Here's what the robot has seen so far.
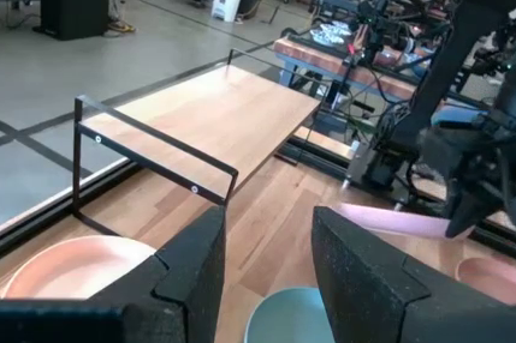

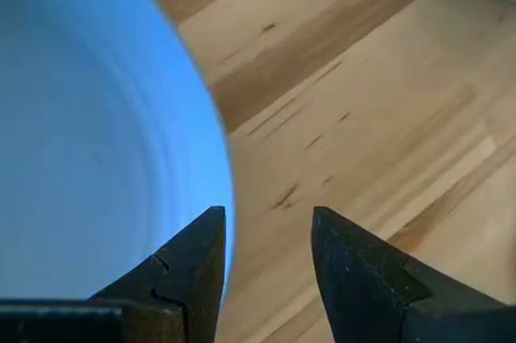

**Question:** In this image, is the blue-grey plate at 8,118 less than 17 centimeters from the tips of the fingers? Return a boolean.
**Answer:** true

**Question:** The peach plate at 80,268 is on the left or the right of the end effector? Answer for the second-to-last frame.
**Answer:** left

